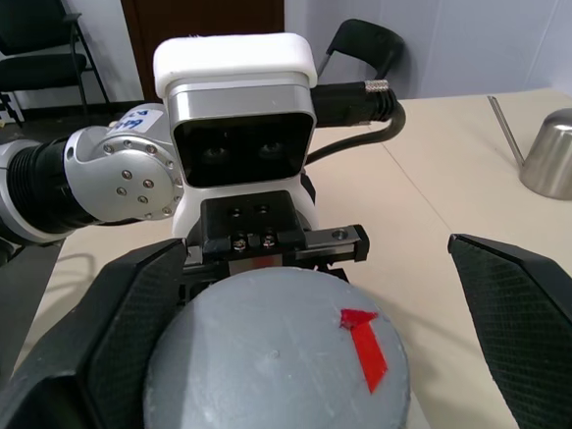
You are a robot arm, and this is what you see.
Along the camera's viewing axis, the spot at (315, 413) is 6.3cm out.
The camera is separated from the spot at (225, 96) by 11.3cm.
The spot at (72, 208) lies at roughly 22.8cm from the camera.
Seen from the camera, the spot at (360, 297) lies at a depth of 8.0cm.
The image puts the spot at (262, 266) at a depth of 13.7cm.
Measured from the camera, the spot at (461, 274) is 9.7cm away.
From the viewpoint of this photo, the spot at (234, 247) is 13.2cm away.
